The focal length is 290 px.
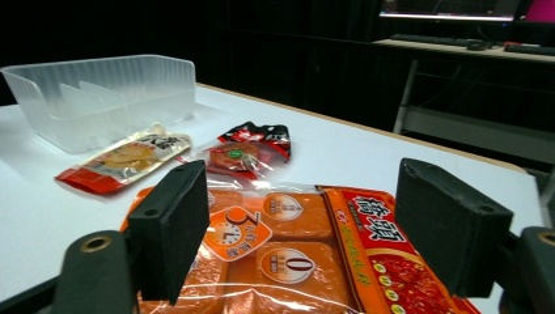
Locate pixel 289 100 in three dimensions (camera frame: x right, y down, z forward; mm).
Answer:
(83, -367, 1841)

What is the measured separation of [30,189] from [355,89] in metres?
2.165

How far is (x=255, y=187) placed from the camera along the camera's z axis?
0.959ft

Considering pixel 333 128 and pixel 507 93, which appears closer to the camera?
pixel 333 128

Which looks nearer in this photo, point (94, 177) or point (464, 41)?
point (94, 177)

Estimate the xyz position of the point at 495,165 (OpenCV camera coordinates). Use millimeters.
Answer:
(311, 12, 403)

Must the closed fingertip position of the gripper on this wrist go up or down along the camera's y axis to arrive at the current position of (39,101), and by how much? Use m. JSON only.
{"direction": "up", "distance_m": 0.073}

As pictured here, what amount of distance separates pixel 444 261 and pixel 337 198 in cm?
21.4

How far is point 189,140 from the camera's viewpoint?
1.322 ft

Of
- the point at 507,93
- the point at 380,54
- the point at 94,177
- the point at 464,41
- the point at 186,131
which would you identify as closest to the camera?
the point at 94,177

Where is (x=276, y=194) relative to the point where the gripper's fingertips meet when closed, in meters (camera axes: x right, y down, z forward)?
(-0.009, 0.029, 0.159)

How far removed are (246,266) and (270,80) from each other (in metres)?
1.721

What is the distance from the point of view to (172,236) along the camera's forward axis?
6.8 centimetres

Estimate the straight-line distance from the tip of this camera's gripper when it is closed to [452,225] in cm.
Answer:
5.5

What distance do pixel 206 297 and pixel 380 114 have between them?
7.300 feet

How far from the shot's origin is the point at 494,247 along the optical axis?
0.065 metres

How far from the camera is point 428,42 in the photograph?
4.226ft

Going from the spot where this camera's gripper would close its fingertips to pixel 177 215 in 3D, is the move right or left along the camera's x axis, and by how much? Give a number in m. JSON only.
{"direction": "left", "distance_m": 0.034}

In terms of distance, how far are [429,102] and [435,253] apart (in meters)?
1.916

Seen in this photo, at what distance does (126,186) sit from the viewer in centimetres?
31.0

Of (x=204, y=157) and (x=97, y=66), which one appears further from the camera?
(x=97, y=66)

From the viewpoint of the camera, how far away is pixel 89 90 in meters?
0.448

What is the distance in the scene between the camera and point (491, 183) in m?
0.354

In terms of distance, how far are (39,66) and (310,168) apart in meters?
0.422

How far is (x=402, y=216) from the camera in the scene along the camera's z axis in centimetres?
9.2

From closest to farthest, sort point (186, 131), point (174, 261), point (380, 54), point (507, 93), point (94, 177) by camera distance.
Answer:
point (174, 261) < point (94, 177) < point (186, 131) < point (380, 54) < point (507, 93)

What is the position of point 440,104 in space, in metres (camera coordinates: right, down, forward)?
(0.989, -0.321, 1.714)
